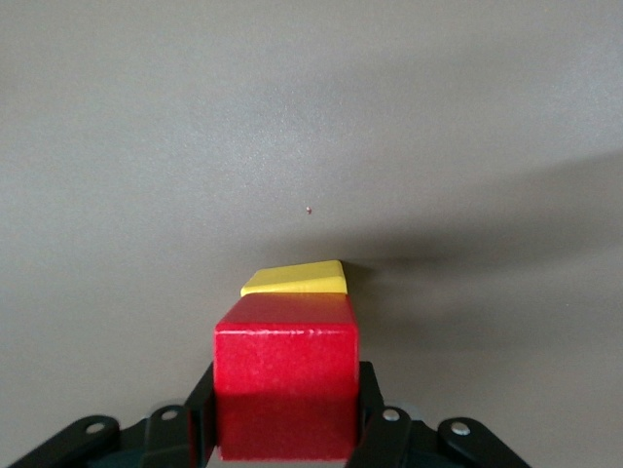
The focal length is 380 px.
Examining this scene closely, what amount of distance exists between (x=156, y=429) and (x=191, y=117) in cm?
16.0

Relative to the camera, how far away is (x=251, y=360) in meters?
0.126

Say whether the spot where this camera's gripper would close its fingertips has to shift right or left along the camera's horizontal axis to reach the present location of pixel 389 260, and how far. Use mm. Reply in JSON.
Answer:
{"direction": "right", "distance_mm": 54}

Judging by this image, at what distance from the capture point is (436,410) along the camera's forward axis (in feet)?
0.753

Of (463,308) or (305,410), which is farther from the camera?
(463,308)

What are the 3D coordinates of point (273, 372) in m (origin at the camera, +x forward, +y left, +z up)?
(0.127, 0.014, -0.045)

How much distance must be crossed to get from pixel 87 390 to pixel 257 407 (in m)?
0.166

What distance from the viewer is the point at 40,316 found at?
0.748ft

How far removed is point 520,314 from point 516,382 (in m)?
0.043

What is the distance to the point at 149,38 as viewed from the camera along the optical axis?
0.203m

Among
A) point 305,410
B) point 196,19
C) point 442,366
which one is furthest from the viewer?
point 442,366

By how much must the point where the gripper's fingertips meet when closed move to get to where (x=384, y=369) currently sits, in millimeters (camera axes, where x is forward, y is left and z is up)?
(62, -53, -16)

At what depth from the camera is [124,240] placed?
219 millimetres

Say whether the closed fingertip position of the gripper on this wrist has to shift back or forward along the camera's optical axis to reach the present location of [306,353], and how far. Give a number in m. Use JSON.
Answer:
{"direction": "back", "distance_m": 0.039}

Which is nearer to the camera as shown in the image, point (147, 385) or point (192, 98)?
point (192, 98)

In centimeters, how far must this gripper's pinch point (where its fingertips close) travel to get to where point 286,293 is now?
3.8

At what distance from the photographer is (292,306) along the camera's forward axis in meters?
0.149

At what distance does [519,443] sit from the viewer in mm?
231

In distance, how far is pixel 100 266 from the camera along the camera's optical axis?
22.2 centimetres

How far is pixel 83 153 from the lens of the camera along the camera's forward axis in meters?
0.213

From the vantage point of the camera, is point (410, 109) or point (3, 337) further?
point (3, 337)

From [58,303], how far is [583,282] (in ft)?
1.019

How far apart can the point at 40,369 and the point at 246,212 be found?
16.5 centimetres

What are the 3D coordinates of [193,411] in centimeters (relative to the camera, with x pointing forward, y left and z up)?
(11.9, 3.8, -5.5)

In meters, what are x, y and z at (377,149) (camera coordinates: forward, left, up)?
(0.209, -0.035, 0.049)

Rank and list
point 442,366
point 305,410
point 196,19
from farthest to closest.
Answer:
1. point 442,366
2. point 196,19
3. point 305,410

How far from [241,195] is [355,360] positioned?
12.1 cm
